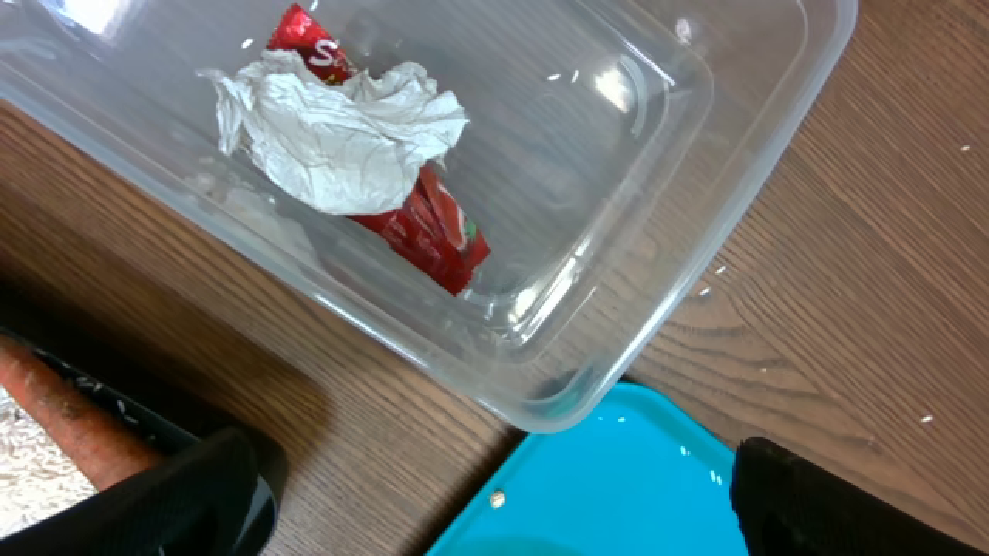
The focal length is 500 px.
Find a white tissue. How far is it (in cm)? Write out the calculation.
Location: (342, 141)
Edges: (220, 124), (454, 145)
Size in the image = sqrt((454 - 220)^2 + (145 - 124)^2) = 235 px
Actual size: about 9.4 cm
Depth = focal length * actual size / size in the image = 500 * 9.4 / 235 = 20.0 cm
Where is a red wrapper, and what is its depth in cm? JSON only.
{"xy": [427, 230], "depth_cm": 22.7}
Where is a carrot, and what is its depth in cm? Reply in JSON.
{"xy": [108, 453], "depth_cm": 22.5}
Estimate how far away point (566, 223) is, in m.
0.264
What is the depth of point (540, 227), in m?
0.262
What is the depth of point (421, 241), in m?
0.227
